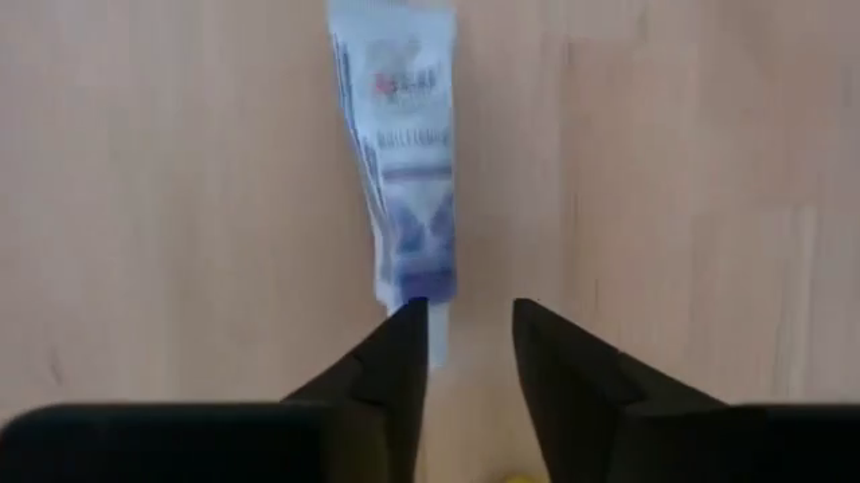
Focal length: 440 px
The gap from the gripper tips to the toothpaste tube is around 0.08 meters.
